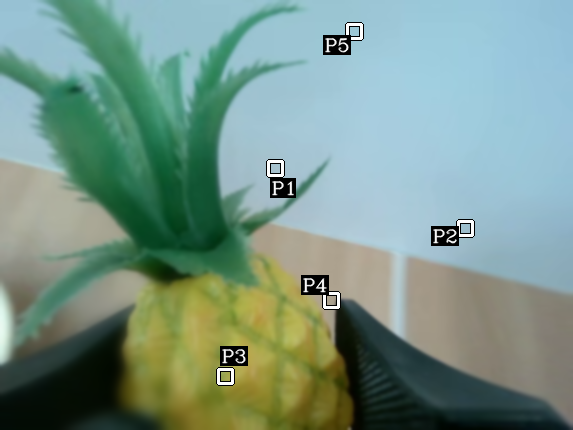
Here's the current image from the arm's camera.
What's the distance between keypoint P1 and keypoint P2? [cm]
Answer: Around 19 centimeters.
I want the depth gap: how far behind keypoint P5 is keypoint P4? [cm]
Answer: Around 19 centimeters.
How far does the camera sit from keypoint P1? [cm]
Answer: Around 30 centimeters.
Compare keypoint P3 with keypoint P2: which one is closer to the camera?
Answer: Keypoint P3.
